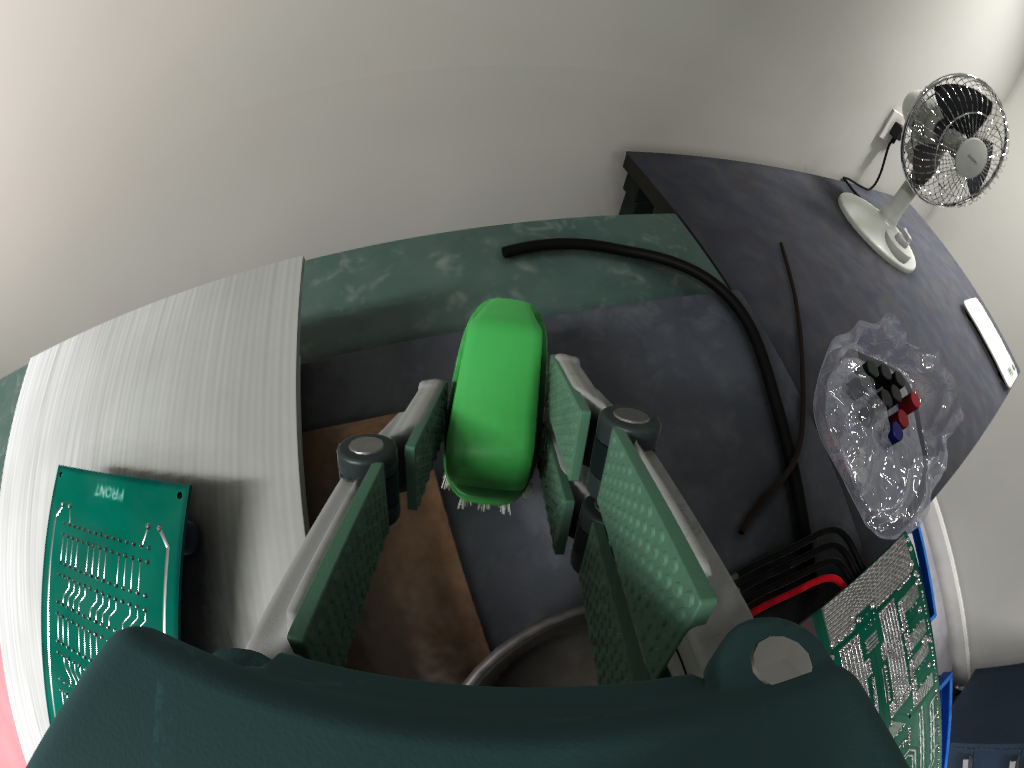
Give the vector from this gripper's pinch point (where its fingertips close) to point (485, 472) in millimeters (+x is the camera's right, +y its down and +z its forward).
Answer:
(-3, 15, -14)

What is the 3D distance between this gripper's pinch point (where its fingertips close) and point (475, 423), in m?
0.013

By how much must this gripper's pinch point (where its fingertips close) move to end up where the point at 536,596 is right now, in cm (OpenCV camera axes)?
(2.2, 10.8, 4.7)

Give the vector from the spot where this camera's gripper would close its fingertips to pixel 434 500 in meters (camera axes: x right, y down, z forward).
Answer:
(-0.041, 0.052, 0.068)

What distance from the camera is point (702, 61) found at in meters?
0.396

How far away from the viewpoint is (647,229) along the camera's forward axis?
417mm

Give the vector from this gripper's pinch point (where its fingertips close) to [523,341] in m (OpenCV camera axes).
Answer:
(0.013, -0.040, 0.011)

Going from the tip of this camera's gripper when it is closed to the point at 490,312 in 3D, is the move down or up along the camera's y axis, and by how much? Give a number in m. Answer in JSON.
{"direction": "up", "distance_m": 0.056}

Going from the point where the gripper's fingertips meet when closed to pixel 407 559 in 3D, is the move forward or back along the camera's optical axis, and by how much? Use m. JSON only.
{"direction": "forward", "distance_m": 0.049}

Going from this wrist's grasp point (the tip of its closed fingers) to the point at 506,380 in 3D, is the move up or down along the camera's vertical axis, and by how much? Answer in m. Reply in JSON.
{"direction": "up", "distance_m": 0.022}

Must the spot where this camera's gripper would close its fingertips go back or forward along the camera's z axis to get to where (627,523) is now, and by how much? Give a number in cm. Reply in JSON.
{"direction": "back", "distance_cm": 8.5}

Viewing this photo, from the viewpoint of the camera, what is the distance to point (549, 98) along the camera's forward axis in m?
0.431

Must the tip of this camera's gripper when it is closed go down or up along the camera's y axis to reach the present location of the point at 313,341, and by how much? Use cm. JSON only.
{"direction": "up", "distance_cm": 5.6}

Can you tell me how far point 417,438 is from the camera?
0.438ft

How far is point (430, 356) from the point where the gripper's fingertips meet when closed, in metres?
0.139

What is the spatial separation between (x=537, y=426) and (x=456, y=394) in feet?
0.148

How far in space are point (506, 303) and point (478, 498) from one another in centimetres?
10.6

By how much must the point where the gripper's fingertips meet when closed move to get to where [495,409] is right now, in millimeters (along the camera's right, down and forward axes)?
(1, -10, -7)

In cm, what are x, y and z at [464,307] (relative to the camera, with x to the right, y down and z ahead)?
(-4.1, -6.6, 34.3)

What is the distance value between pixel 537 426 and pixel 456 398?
4.5 centimetres
